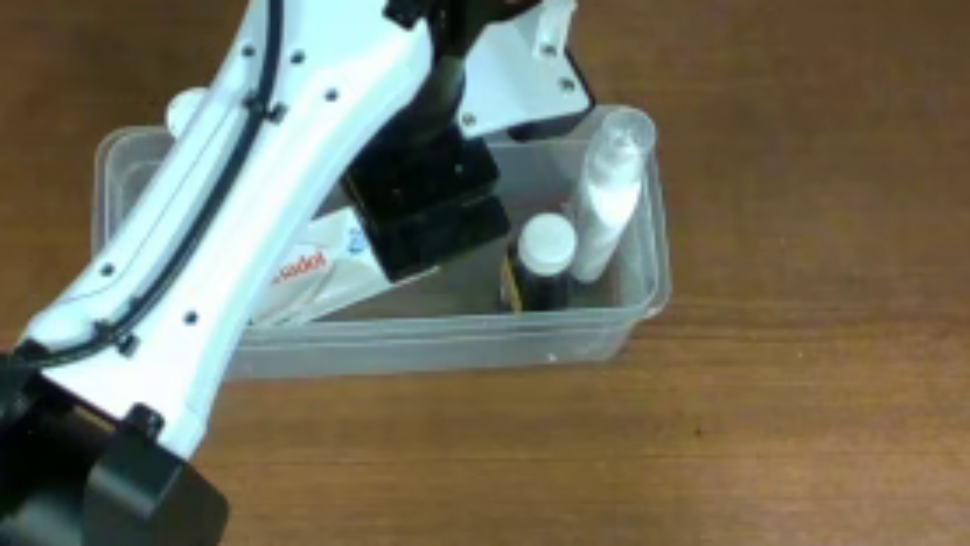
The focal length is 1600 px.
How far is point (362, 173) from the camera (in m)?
0.727
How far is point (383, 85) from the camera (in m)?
0.564
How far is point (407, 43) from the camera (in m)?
0.555
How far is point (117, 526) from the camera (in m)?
0.521
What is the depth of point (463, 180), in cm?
72.7
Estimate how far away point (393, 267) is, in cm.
73.4
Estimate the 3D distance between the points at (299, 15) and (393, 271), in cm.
20.3
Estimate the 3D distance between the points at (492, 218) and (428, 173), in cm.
4.3
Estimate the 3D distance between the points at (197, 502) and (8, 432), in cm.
8.4
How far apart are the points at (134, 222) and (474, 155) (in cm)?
23.1
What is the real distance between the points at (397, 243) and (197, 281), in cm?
21.7
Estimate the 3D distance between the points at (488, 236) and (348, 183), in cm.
7.1
